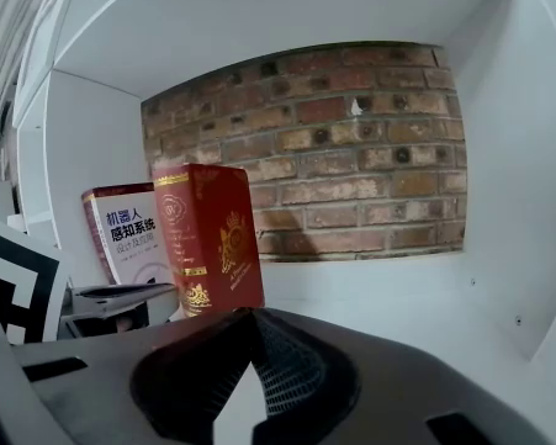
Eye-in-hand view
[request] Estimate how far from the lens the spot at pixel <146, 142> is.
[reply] 0.448 m
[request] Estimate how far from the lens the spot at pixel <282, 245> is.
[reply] 0.450 m
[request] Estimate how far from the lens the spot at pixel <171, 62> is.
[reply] 0.252 m
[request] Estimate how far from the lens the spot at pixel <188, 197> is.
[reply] 0.164 m
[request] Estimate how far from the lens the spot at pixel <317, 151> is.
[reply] 0.391 m
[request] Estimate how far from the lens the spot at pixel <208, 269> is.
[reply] 0.181 m
